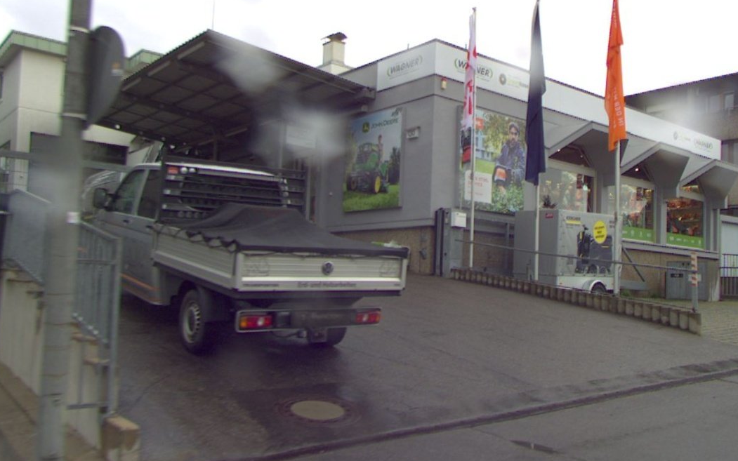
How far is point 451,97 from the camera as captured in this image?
57.6ft

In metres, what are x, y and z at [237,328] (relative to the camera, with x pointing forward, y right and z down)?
(6.57, -1.23, 0.88)

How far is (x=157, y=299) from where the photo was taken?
8.27 metres

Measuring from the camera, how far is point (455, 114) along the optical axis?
57.8ft

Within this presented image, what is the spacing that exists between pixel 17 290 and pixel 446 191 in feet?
37.9

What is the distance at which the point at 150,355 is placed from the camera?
7.03 m

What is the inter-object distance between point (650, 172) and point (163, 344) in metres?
20.5

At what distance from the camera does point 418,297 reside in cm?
1241

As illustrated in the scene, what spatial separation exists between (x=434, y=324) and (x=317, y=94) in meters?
11.8

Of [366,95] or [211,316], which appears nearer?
[211,316]

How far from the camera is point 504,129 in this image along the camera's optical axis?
18.5 meters

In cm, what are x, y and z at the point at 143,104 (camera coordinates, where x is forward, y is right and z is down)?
(2231, -708, -382)

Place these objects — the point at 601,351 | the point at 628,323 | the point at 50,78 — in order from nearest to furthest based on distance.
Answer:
the point at 601,351, the point at 628,323, the point at 50,78

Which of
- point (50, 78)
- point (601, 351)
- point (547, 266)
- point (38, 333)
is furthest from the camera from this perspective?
point (50, 78)

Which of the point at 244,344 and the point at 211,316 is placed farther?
the point at 244,344

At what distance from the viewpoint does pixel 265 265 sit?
21.4 feet

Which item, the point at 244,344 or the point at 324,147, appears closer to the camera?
the point at 244,344

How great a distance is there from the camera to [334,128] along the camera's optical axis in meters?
20.7

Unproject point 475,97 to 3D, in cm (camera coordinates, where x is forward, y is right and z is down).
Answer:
(1811, 279, -333)

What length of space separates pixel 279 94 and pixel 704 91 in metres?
25.8

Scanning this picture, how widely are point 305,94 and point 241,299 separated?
1391cm

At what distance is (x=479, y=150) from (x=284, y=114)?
5809mm

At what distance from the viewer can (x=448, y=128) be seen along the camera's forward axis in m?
17.4
